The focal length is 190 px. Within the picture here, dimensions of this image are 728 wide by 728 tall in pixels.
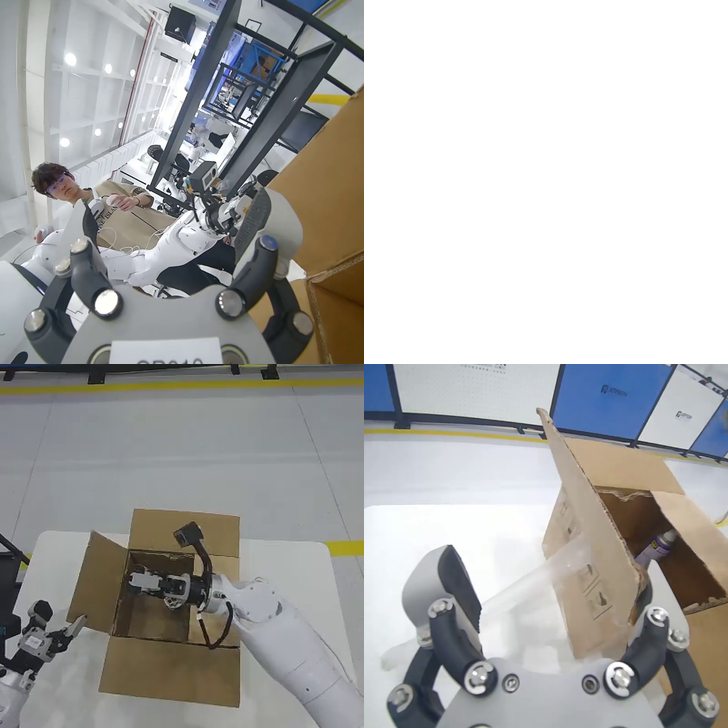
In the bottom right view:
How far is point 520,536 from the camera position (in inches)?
17.12

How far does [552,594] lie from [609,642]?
160 millimetres

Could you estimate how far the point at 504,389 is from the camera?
6.017 feet

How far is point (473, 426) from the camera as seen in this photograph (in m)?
2.061

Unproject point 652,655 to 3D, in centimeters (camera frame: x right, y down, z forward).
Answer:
(3.9, 4.0, 6.7)

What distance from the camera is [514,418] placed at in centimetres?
205.5

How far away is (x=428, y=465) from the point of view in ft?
4.964

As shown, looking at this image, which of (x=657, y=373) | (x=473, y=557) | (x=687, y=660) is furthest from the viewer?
(x=657, y=373)

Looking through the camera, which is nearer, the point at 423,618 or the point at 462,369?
the point at 423,618

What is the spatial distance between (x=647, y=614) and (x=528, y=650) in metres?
0.259

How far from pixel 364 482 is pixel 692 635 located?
182.9cm

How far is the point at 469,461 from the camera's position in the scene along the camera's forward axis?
167.2cm

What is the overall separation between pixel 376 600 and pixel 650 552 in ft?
1.669

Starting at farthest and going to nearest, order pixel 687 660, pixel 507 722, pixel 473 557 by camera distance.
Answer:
pixel 473 557 → pixel 687 660 → pixel 507 722

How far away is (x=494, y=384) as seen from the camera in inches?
70.21

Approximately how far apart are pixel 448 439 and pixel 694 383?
3.036 metres

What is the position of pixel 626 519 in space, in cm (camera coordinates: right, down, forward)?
(18.4, -6.0, 43.0)

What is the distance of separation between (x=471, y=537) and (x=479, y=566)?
0.075 metres

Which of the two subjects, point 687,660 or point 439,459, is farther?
point 439,459

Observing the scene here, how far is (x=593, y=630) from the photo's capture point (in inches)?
9.25

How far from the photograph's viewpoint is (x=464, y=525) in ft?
1.365

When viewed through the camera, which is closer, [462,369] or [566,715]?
[566,715]

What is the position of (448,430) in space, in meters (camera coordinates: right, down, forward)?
(-0.993, -1.177, 1.919)
